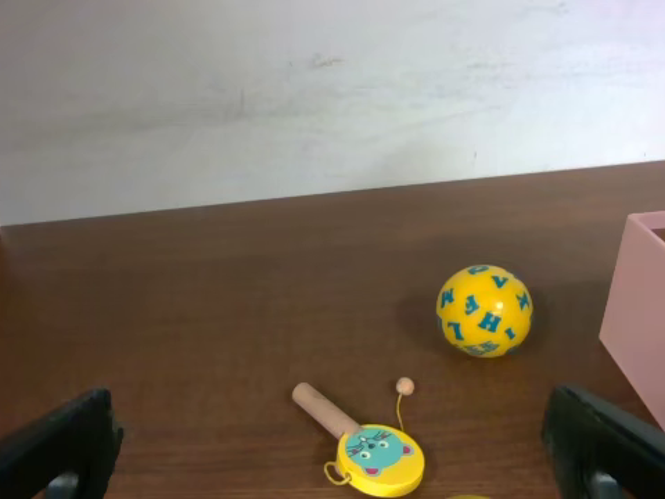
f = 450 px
- the yellow ball offset left or right of the jaws: 0.102 m to the right
- forward TCP travel left to the yellow ball: 0.194 m
